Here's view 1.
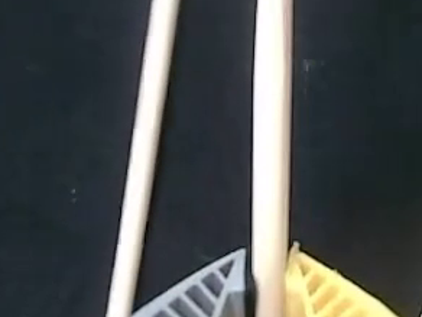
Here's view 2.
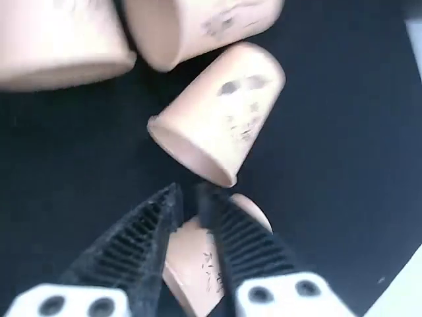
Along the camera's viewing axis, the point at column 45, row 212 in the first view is 7.1 inches out.
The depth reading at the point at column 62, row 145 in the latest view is 8.0 inches.
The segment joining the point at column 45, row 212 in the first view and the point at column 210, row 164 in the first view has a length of 1.8 inches.
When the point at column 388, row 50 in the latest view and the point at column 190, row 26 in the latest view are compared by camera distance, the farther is the point at column 388, row 50 in the latest view.
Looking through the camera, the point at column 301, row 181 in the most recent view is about 12.0 inches away.
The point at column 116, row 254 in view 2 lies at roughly 3.7 inches from the camera.
